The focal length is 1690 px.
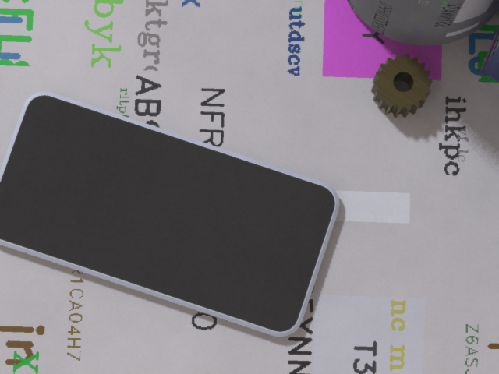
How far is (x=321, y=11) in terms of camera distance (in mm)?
739

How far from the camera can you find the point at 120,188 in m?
0.721

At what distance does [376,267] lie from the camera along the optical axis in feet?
2.380

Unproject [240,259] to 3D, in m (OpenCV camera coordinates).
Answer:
(-0.004, 0.031, 0.718)

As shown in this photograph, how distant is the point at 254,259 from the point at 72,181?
8.5 centimetres

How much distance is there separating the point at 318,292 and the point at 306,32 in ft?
0.374

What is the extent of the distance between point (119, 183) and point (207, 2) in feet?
0.294

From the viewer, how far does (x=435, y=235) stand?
72.7cm

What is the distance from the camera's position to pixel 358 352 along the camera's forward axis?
721mm

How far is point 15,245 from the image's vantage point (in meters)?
0.719

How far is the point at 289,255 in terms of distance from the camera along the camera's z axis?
2.355ft

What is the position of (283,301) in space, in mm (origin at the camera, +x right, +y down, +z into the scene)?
(14, 49, 715)

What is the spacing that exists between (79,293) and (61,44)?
0.109 meters

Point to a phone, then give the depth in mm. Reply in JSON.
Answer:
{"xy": [164, 213], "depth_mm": 720}

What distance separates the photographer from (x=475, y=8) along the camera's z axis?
67.1 cm
